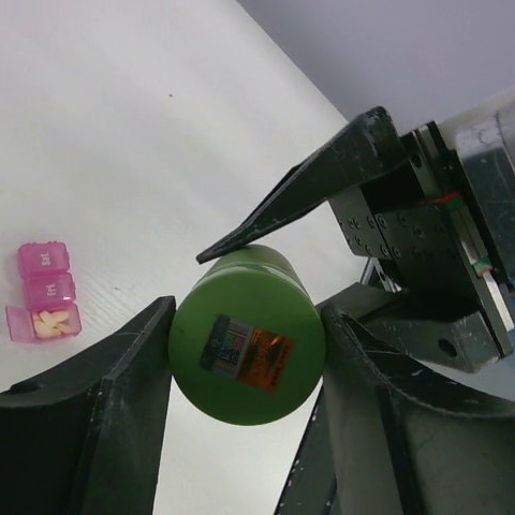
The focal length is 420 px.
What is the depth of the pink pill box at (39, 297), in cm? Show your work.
Physical span ≈ 8.4 cm
Opposite edges: (31, 244), (46, 340)
Apparent span = √((46 - 31)² + (340 - 244)²) = 97 px
Distance = focal length · physical span / apparent span = 420 · 8.4 / 97 = 36.4 cm
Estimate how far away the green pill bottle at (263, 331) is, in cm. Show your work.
Physical span ≈ 4.8 cm
Opposite edges: (174, 376), (314, 306)
Apparent span = √((314 - 174)² + (376 - 306)²) = 157 px
Distance = focal length · physical span / apparent span = 420 · 4.8 / 157 = 12.8 cm
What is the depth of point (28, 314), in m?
0.34
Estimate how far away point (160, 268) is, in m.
0.45
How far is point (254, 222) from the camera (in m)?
0.19
